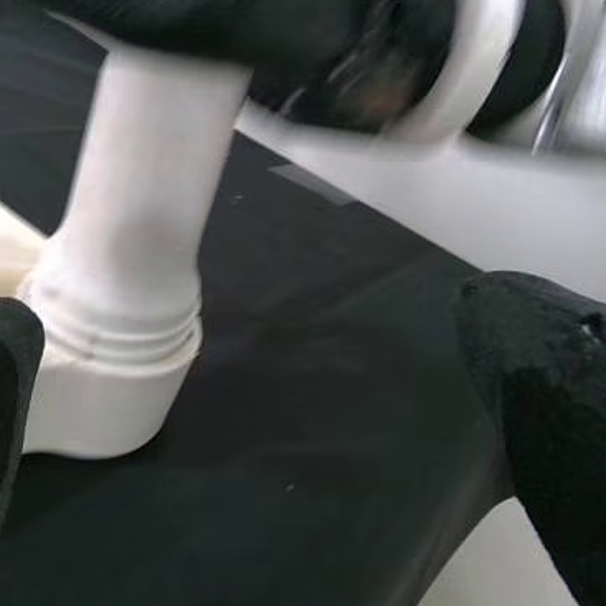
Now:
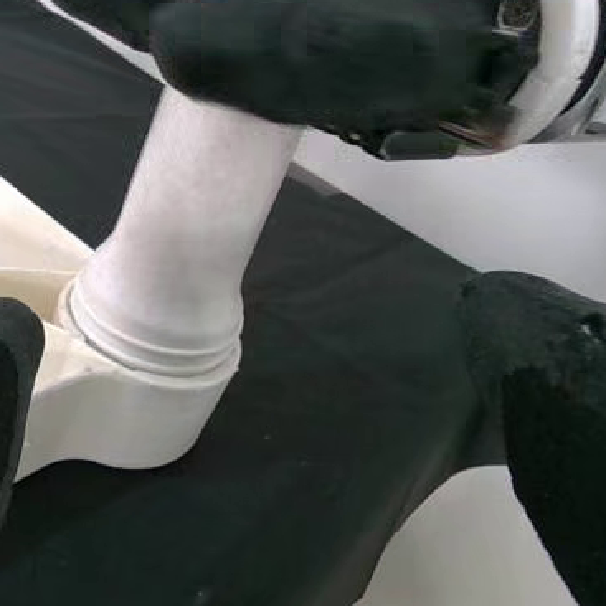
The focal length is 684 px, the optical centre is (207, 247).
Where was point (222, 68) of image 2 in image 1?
moved
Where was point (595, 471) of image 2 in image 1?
on the gripper
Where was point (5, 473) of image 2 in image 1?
on the gripper
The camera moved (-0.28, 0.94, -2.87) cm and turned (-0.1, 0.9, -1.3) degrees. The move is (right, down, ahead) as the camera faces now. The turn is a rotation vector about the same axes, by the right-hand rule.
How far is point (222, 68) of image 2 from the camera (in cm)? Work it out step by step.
Same point in image 1: it moved, so can't triangulate
Depth by eye ~ 10.5 cm
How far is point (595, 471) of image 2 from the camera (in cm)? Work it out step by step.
Same point in image 1: it moves with the camera, so can't triangulate
Depth by eye ~ 7.0 cm
